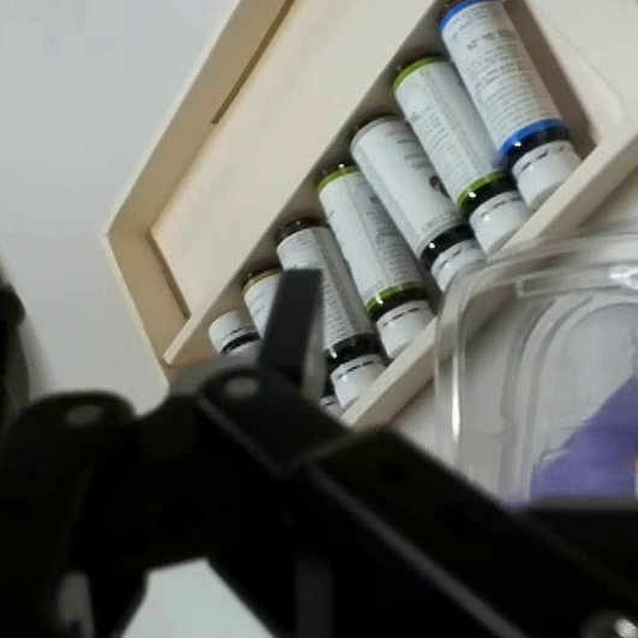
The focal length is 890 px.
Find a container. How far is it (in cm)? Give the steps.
Pixel: (440, 114)
Edges: (433, 166), (487, 137)
Span in the image = √((487 − 433)² + (166 − 137)²) = 61 px
True span ≈ 2.1 cm
Depth = focal length × true span / span in the image = 890 × 2.1 / 61 = 30.6 cm
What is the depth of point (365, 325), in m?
0.34
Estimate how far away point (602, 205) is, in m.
0.30
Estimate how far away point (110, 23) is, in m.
0.52
